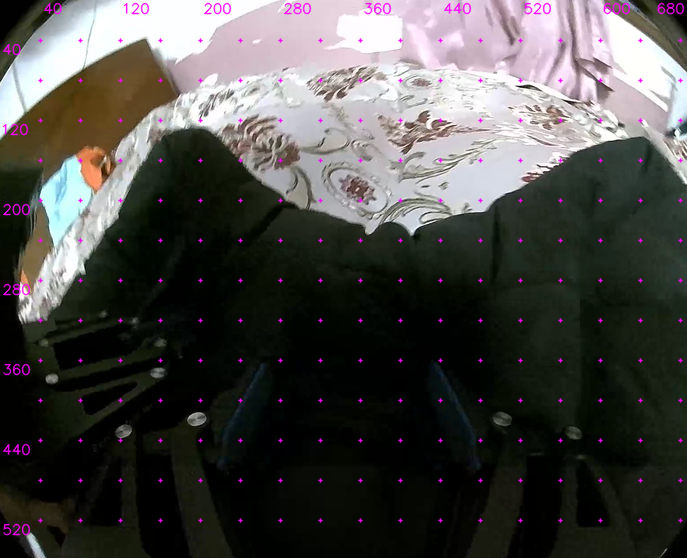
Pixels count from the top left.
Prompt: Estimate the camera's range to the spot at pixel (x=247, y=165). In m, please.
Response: 0.29 m

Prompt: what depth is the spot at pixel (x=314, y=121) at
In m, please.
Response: 0.33 m

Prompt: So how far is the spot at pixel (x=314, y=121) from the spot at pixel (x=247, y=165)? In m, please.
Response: 0.12 m

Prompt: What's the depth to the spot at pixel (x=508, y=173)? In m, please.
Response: 0.20 m

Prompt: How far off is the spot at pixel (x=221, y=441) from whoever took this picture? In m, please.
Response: 0.06 m

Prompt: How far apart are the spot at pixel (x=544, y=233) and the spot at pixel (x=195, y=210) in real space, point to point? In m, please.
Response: 0.21 m

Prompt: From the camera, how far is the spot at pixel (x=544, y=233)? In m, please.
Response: 0.10 m

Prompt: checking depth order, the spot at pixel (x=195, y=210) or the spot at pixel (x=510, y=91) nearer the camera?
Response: The spot at pixel (x=195, y=210)

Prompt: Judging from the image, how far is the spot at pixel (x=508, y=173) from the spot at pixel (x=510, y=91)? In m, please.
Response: 0.48 m

